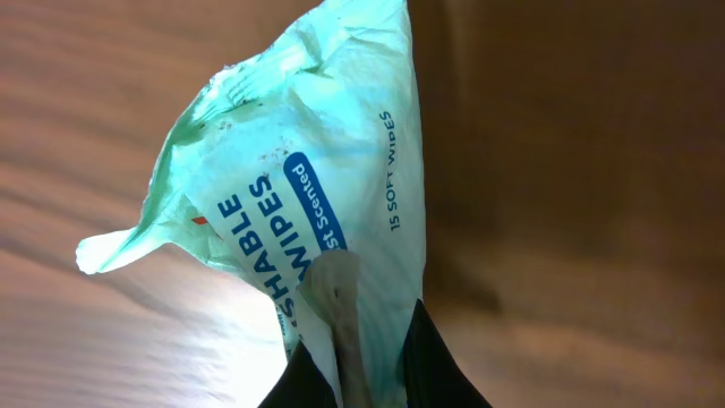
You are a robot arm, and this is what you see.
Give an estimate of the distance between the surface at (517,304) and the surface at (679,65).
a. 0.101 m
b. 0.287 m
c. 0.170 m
a.
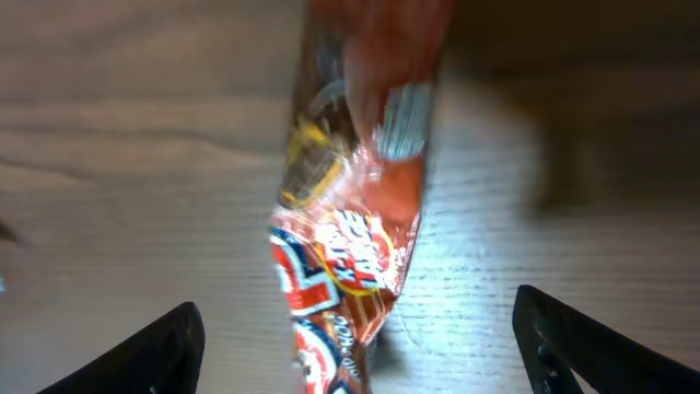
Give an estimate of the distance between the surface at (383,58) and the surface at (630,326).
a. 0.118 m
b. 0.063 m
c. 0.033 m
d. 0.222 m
a.
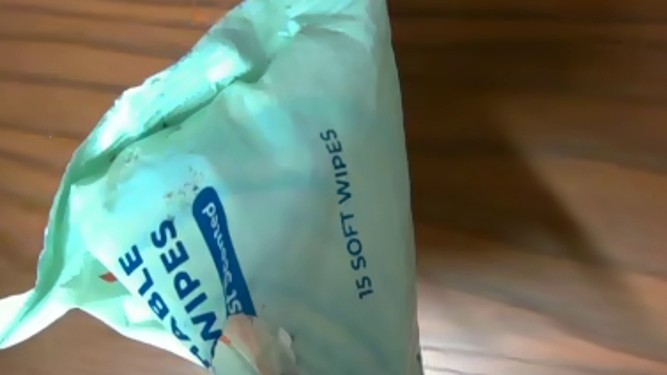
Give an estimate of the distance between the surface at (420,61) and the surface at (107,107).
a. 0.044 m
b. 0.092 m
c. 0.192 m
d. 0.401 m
b.
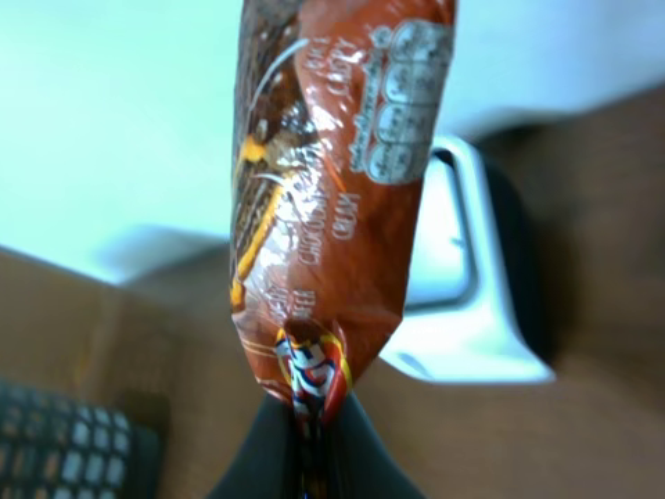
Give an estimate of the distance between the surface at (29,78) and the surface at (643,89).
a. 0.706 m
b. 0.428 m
b.
